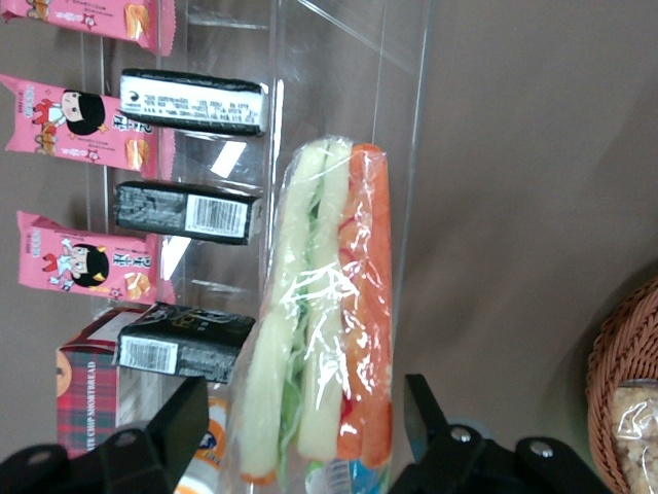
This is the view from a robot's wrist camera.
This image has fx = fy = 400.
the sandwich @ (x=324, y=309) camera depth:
14.3cm
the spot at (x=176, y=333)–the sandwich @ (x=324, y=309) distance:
12.9cm
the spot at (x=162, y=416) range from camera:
11.3cm
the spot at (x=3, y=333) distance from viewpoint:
37.9cm
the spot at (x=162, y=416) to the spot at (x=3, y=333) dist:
38.0cm
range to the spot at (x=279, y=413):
12.3cm
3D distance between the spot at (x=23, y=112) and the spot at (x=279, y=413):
29.0cm
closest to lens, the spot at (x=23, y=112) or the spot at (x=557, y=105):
the spot at (x=23, y=112)
